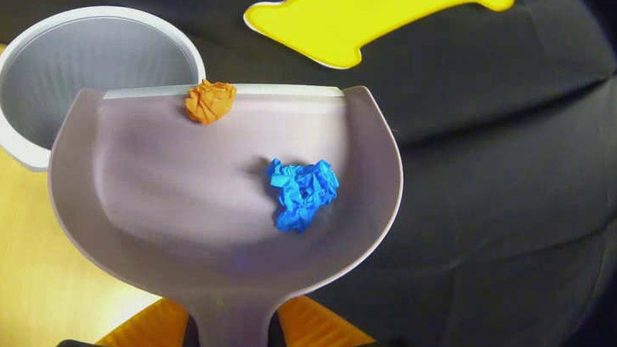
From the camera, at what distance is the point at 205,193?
0.152 metres

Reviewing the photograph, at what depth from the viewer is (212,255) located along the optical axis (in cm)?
14.0

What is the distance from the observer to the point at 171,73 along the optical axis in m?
0.285

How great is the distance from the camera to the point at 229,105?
16.2 centimetres

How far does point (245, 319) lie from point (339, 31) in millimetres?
303

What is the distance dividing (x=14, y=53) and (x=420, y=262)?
802 millimetres

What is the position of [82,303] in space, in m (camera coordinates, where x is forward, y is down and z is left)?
(0.256, 0.232, 0.315)

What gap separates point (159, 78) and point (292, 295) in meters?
0.333

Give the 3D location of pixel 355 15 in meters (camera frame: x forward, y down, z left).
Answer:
(0.237, -0.180, -0.061)

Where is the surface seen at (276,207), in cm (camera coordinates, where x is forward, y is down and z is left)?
(16.1, 2.3, 1.9)

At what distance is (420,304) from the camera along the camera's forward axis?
0.572 m

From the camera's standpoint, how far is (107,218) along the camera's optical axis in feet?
0.400

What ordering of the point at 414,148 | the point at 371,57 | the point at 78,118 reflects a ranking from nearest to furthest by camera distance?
the point at 78,118 → the point at 371,57 → the point at 414,148

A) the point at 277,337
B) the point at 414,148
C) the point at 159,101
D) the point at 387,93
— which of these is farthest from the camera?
the point at 414,148

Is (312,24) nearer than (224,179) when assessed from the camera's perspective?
No

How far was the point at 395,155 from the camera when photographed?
0.501 ft

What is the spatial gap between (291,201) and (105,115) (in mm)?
139

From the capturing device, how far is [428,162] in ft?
1.762

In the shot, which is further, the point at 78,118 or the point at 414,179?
the point at 414,179

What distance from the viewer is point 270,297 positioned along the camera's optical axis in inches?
4.50

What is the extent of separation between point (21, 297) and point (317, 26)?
586 mm

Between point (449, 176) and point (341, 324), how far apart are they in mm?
518

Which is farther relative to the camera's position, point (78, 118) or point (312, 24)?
point (312, 24)
